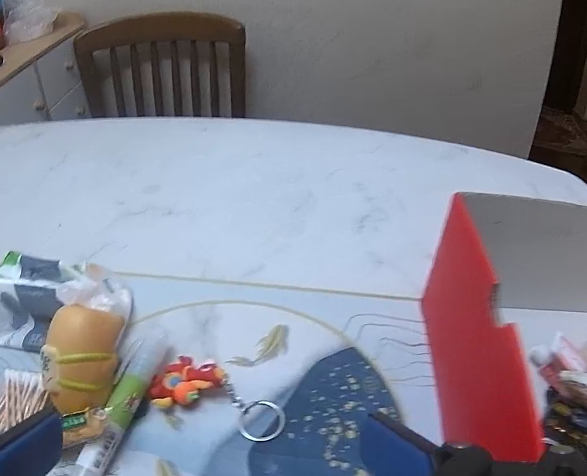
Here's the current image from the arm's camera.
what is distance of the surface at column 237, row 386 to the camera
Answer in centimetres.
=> 30.2
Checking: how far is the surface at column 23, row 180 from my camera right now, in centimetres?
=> 50.3
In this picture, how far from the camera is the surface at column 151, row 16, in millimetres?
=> 1047
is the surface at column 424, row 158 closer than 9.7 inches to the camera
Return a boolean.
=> False
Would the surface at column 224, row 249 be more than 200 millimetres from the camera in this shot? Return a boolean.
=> True
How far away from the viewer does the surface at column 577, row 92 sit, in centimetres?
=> 261.2
